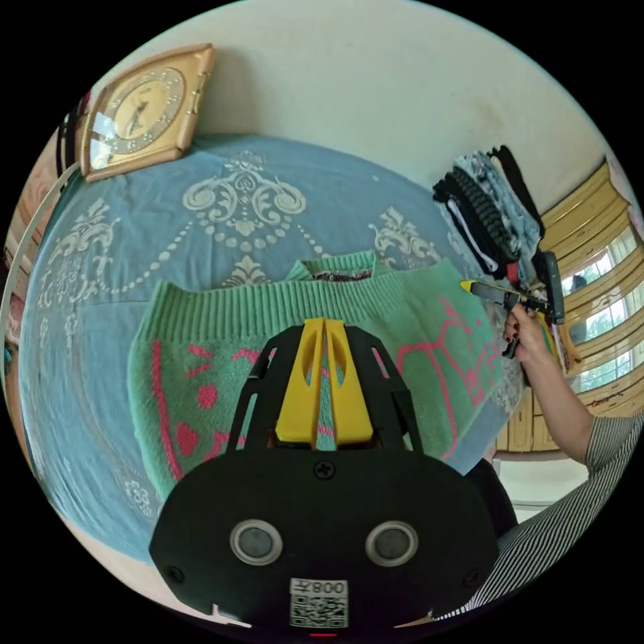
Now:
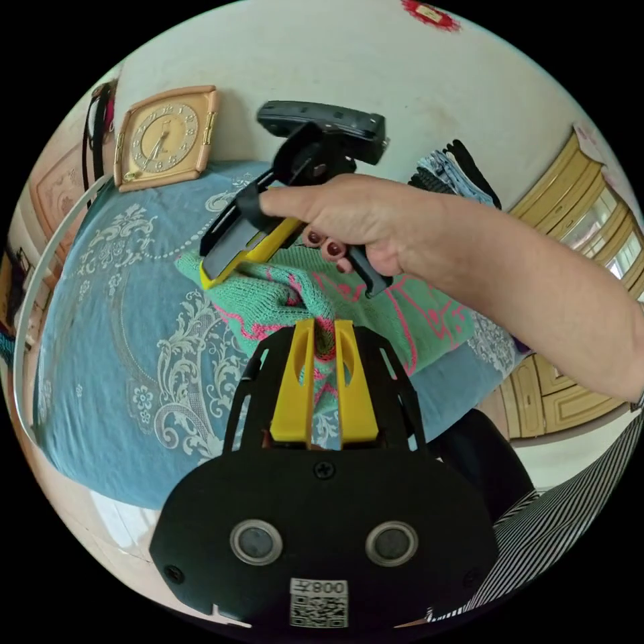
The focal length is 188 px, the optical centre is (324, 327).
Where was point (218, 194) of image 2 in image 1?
[202, 181]
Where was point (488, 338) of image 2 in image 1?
[504, 377]
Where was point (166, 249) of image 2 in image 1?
[125, 276]
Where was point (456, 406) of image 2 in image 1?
[469, 462]
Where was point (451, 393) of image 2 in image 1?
[467, 451]
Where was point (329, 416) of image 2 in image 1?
hidden
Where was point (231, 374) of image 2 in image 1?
hidden
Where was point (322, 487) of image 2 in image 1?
on the gripper
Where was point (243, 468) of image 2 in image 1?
on the gripper
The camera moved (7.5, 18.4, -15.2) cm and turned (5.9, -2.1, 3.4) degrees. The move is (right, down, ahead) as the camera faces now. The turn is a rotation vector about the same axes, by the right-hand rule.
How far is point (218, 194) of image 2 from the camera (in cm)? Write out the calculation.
In image 1: (202, 181)
Lens distortion: too large to triangulate
Depth: about 57.1 cm
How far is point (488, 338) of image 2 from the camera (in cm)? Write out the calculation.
In image 1: (504, 377)
Lens distortion: too large to triangulate
Depth: about 69.0 cm
